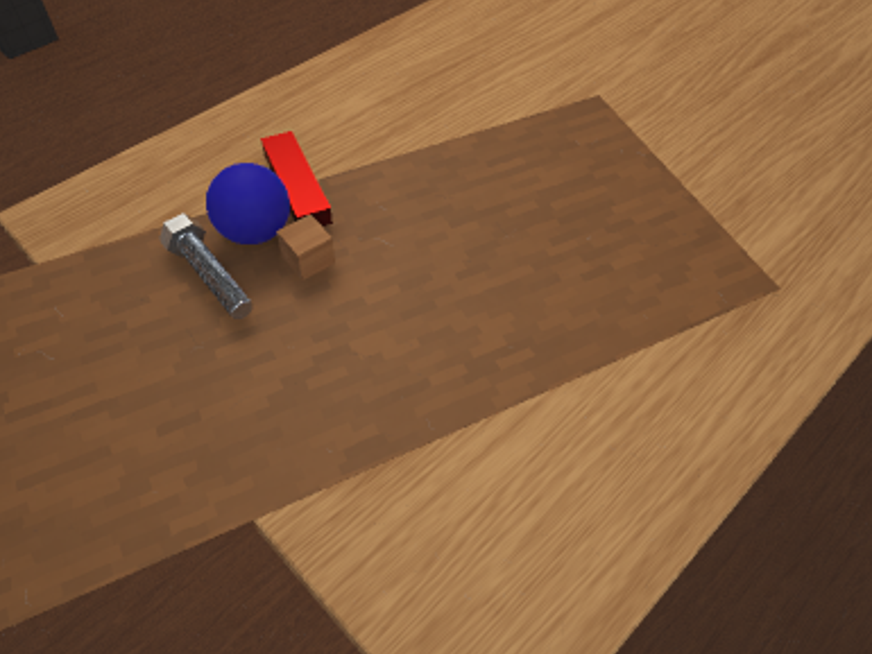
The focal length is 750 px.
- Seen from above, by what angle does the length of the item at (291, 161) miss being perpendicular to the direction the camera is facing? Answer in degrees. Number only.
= 66
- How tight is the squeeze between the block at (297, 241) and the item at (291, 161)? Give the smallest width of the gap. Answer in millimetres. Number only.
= 12
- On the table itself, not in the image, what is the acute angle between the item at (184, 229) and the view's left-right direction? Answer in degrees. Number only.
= 52
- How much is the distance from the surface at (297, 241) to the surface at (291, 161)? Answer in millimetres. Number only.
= 110
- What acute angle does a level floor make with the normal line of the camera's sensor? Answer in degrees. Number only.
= 55
